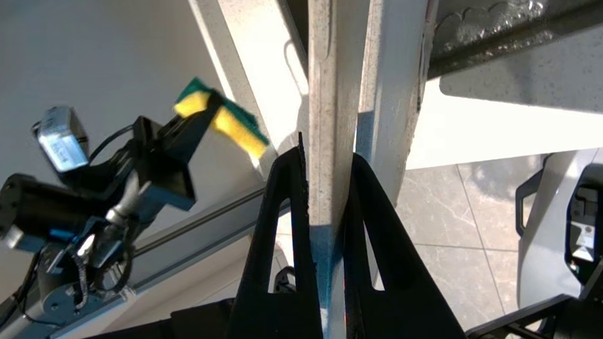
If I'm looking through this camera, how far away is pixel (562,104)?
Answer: About 381 millimeters.
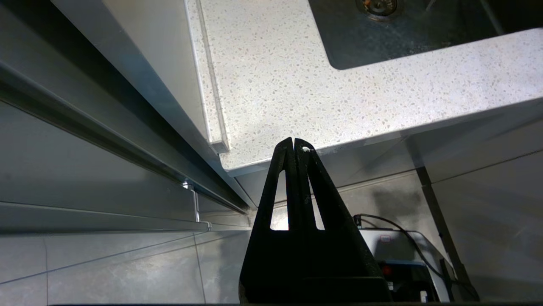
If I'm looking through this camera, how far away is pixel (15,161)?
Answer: About 106 millimeters.
